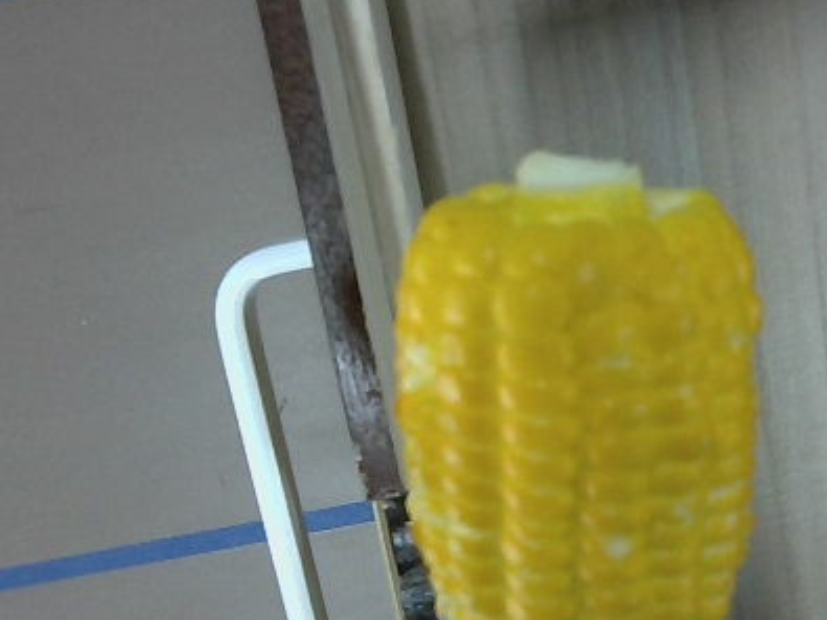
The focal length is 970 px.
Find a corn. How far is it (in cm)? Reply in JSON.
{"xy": [578, 319], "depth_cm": 10.6}
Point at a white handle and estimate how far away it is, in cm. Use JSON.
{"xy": [235, 304], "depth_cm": 24.5}
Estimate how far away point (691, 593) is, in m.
0.12
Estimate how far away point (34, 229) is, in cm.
38.9
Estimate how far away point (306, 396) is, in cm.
40.8
